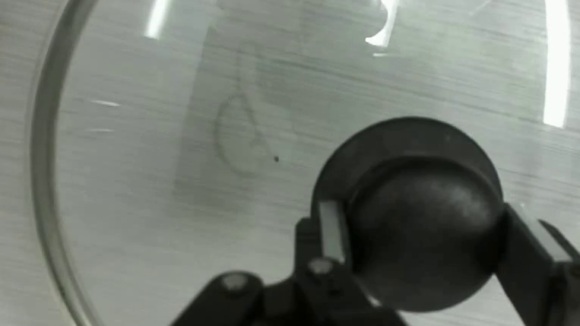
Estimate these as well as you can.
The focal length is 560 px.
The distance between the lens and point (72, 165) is 262 mm.
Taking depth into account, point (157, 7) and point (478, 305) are 206 mm apart.
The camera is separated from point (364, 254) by 155 mm.
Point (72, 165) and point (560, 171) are 226 mm apart.
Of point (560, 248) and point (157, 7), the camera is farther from point (157, 7).
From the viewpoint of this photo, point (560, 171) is 254 mm away.
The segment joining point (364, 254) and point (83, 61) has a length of 164 mm.
